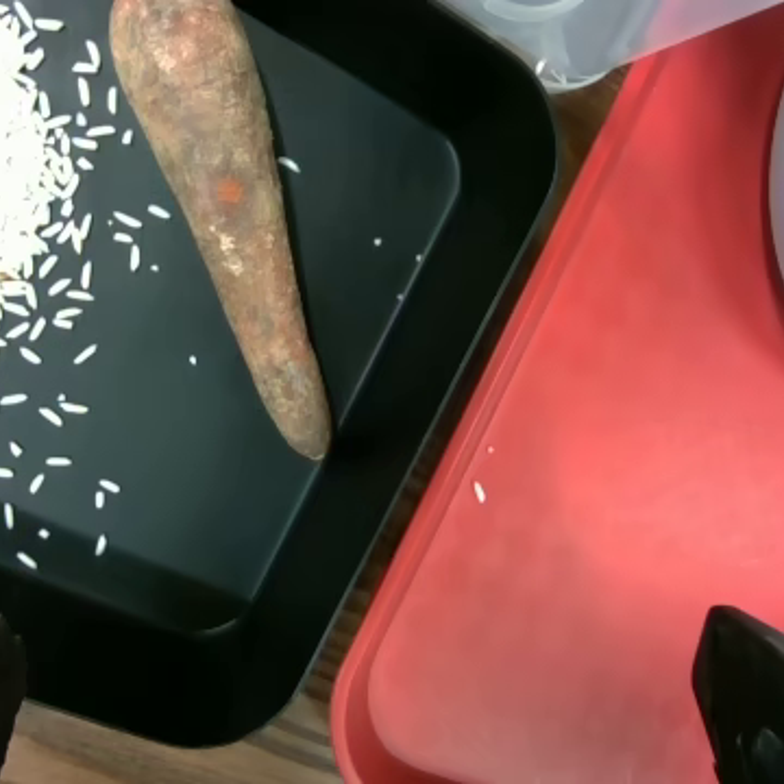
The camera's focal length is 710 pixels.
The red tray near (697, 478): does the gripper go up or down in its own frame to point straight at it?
To aim directly at the red tray near (697, 478), the end effector must shift, in its own frame, down.
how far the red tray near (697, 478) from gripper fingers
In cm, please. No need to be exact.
19 cm, roughly.
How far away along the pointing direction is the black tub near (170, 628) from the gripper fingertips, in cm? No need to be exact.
Around 9 cm forward.
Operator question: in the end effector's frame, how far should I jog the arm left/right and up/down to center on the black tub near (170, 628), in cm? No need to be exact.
Move the gripper 5 cm to the left and 8 cm down.
